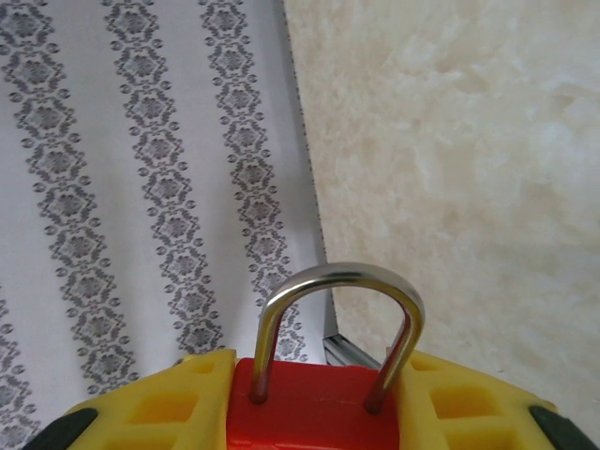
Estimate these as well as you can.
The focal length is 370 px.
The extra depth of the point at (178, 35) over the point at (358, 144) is 5.6 inches.
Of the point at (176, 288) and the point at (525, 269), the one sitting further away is the point at (176, 288).
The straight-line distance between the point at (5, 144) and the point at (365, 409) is 23.1 inches.
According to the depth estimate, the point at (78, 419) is 2.4 inches from the camera.
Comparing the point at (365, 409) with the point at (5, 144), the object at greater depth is the point at (5, 144).
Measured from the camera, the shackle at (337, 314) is 22.2 inches away.
